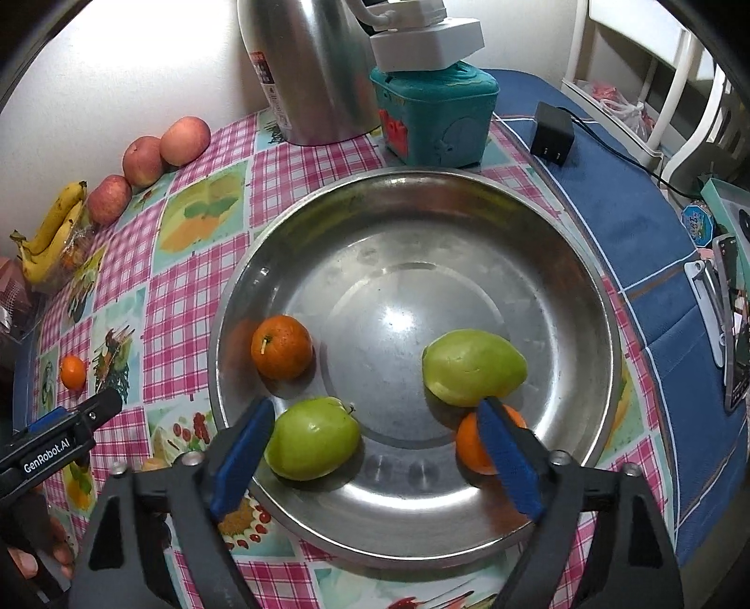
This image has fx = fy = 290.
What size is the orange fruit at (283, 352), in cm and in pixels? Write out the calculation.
Actual size ≈ 3.7 cm
Endpoints: (267, 319), (295, 377)
Size in the image = √((295 - 267)² + (377 - 319)²) = 64 px
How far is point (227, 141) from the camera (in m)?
0.290
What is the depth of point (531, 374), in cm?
15.0
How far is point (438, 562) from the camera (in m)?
0.096
